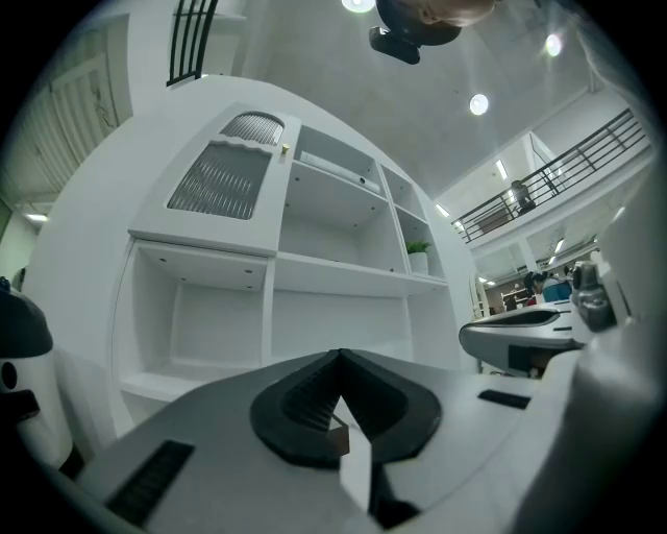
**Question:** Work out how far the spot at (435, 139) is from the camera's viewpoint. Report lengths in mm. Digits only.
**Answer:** 2728

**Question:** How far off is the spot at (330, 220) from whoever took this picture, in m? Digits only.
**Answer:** 0.672

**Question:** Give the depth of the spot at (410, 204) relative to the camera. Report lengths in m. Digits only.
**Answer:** 0.813

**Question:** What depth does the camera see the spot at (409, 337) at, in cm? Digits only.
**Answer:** 71.8

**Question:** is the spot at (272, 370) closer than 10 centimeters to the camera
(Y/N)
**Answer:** Y

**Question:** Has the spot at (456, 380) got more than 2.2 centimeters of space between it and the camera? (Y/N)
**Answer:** Y

